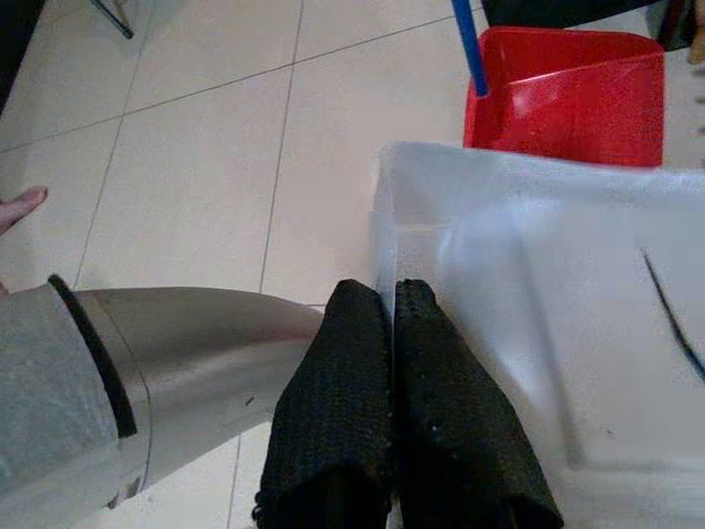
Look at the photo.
The range from the camera to the dustpan near (567, 93) is 68.7 centimetres.
The 3D distance between the point at (29, 392) and the dustpan near (567, 93) comes to 76.3 centimetres.
The point at (29, 392) appears at a camera distance of 15.9 centimetres.
Relative to the camera, the point at (38, 440) sits at a depth of 15.6 centimetres.
The distance of the point at (38, 440) from the point at (91, 332) is about 4.3 centimetres.
In the real scene, the point at (403, 375) and the point at (82, 343) are separated by 15.6 centimetres, point to point.
When the point at (403, 375) and the point at (555, 115) are compared by camera distance, the farther is the point at (555, 115).
